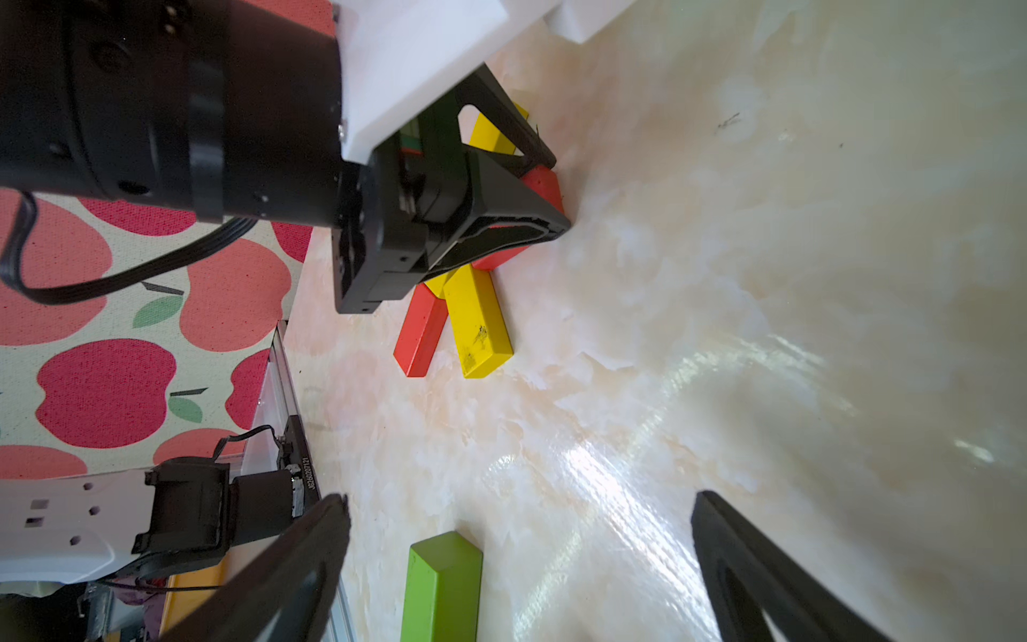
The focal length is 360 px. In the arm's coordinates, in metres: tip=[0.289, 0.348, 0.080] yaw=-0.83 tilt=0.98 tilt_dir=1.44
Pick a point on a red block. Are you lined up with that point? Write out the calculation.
Red block: pixel (426, 315)
Spot straight below the gripper: (639, 477)
Offset right in the image ~ -0.140 m
Offset up in the image ~ 0.079 m
Image right, in the arm's axes = (cos(yaw), sin(yaw)) = (cos(-0.83), sin(-0.83)) = (0.675, -0.738)
Image up, in the arm's axes = (-sin(yaw), cos(yaw)) = (0.738, 0.675)
Move = offset right * image right + offset up * image up = -0.140 * (0.675, -0.738) + 0.079 * (0.738, 0.675) = (-0.036, 0.157) m
Target = tip + move = (0.289, 0.348) + (-0.036, 0.157) = (0.253, 0.505) m
Length of the move = sqrt((-0.036)**2 + 0.157**2) = 0.161 m
Lined up (within 0.02 m)? 0.161 >= 0.02, so no
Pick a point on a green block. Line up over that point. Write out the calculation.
Green block: pixel (444, 567)
Spot straight below the gripper: (639, 477)
Offset right in the image ~ -0.098 m
Offset up in the image ~ -0.050 m
Image right, in the arm's axes = (cos(yaw), sin(yaw)) = (cos(-0.83), sin(-0.83)) = (0.675, -0.738)
Image up, in the arm's axes = (-sin(yaw), cos(yaw)) = (0.738, 0.675)
Move = offset right * image right + offset up * image up = -0.098 * (0.675, -0.738) + (-0.050) * (0.738, 0.675) = (-0.103, 0.039) m
Target = tip + move = (0.289, 0.348) + (-0.103, 0.039) = (0.186, 0.387) m
Length of the move = sqrt((-0.103)**2 + 0.039**2) = 0.110 m
Lined up before moving (within 0.02 m)? 0.110 >= 0.02, so no
